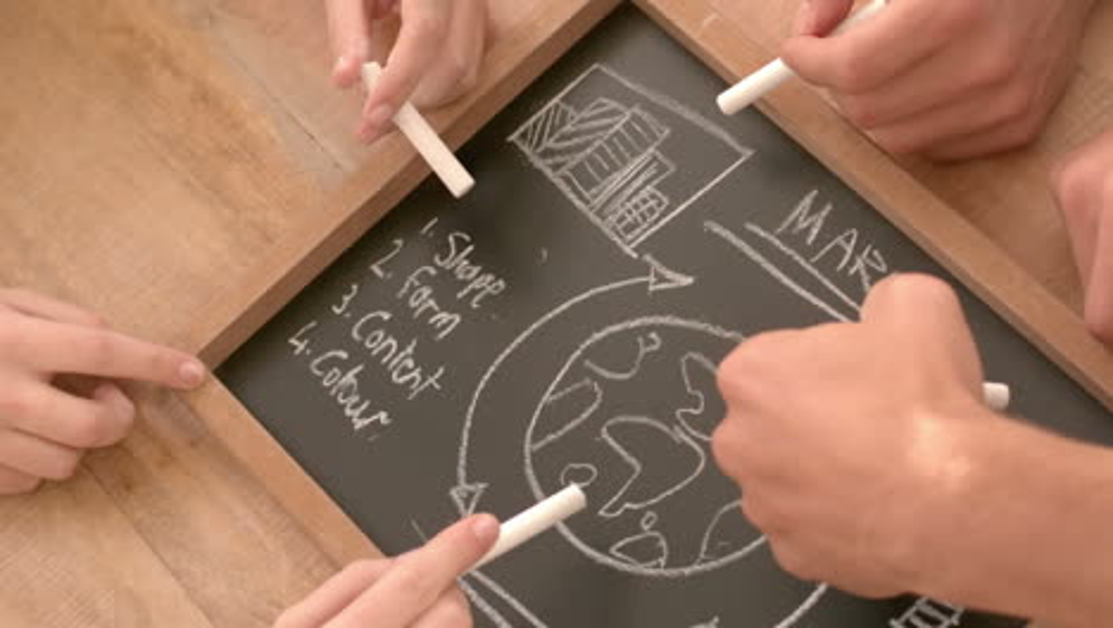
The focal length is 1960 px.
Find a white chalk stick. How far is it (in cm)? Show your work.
Location: (426, 141)
Opposite edges: (365, 65), (467, 191)
Span in pixels = √((467 - 365)² + (191 - 65)²) = 162 px
Actual span ≈ 7.5 cm
Distance = focal length × actual span / span in pixels = 1960 × 7.5 / 162 = 90.7 cm
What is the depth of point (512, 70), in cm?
93.0
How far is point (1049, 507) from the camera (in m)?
0.732
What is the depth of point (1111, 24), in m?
0.911
